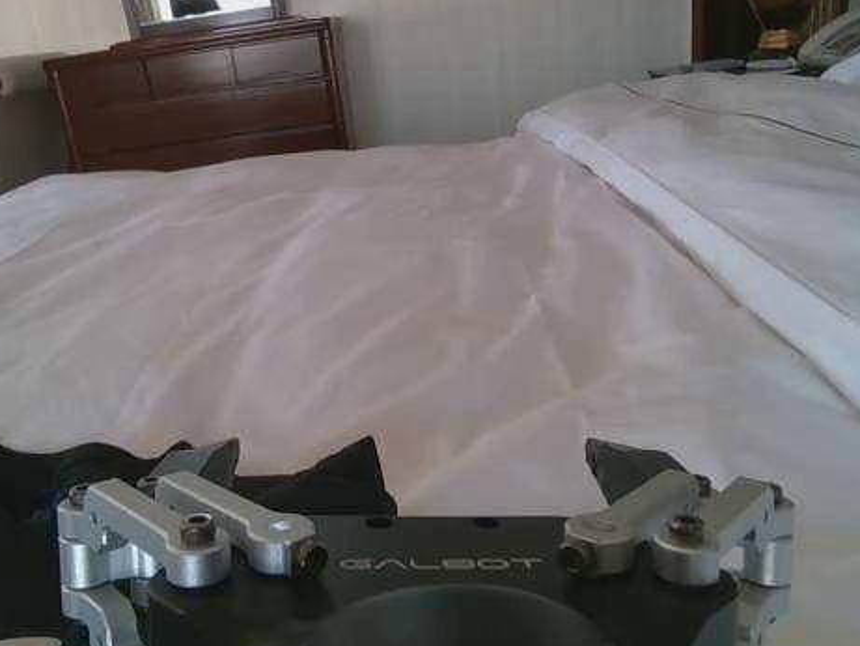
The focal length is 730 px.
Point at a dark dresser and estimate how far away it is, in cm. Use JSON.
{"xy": [187, 101], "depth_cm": 290.0}
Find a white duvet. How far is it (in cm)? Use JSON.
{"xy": [472, 307], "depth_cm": 62.1}
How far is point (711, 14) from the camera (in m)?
3.047
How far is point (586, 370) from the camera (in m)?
0.502
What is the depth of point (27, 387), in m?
0.587
